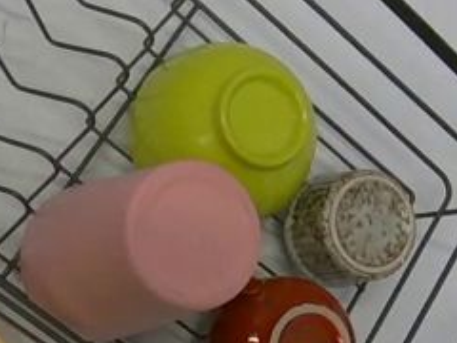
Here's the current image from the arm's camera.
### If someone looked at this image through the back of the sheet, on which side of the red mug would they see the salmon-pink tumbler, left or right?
Right.

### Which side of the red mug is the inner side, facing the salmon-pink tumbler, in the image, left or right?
Left.

